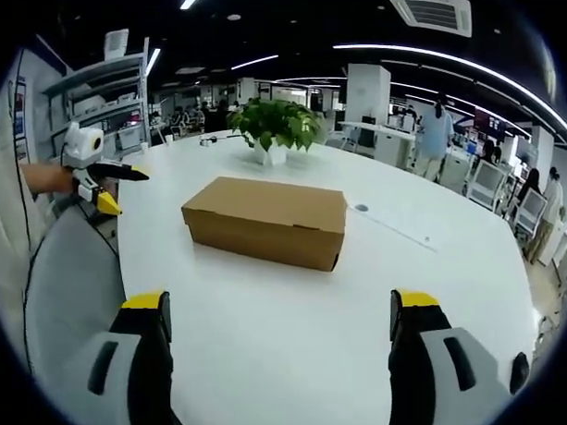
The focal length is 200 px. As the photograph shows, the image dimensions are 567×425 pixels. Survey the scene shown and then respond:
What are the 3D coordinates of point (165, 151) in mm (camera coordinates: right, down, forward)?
(-847, -439, 1164)

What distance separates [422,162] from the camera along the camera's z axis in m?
2.116

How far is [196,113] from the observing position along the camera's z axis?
18.214 feet

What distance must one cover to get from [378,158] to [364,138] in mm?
1739

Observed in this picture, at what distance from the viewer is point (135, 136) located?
1630 mm

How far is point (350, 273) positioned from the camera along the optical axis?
0.329 meters

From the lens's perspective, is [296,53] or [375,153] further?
[296,53]

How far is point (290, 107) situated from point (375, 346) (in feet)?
2.508

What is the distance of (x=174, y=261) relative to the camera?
33.4cm

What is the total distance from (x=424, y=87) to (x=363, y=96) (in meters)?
2.231

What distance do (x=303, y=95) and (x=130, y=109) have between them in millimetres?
5382

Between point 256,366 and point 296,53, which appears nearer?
point 256,366

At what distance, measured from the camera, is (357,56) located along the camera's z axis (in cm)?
373.5

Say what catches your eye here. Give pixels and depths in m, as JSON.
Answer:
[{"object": "broad white table", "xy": [288, 341], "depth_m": 0.224}, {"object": "potted plant", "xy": [275, 128], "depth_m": 0.690}]

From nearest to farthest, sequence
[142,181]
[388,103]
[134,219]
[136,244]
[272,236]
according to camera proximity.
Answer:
1. [272,236]
2. [136,244]
3. [134,219]
4. [142,181]
5. [388,103]

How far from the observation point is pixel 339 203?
356 mm

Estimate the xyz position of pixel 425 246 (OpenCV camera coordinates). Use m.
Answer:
(0.351, 0.085, 0.382)

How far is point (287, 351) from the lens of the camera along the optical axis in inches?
8.26
